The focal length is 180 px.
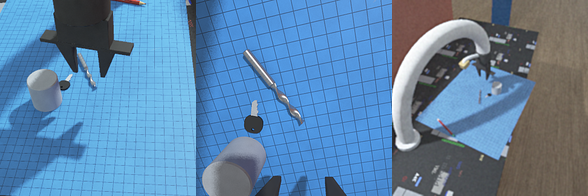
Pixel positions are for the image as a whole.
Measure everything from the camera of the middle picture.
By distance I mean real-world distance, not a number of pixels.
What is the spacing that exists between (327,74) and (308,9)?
2.56 inches

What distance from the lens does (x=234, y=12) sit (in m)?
0.184

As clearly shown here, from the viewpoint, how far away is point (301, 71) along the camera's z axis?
19.0 cm

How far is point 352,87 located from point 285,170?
0.128 metres

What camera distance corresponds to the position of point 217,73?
7.99 inches

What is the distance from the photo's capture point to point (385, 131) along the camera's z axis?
19.6cm

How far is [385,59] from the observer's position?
0.176m

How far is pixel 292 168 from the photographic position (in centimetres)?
22.3

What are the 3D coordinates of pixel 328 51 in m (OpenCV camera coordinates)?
(0.035, -0.047, 0.182)

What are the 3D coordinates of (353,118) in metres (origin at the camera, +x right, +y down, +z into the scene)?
(0.066, 0.023, 0.197)

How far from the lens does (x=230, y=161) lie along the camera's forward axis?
0.565 ft

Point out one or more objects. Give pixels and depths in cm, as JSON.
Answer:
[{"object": "key", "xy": [254, 120], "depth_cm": 20.9}, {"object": "cylinder", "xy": [235, 168], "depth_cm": 17.1}]

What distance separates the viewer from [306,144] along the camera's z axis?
0.212 meters
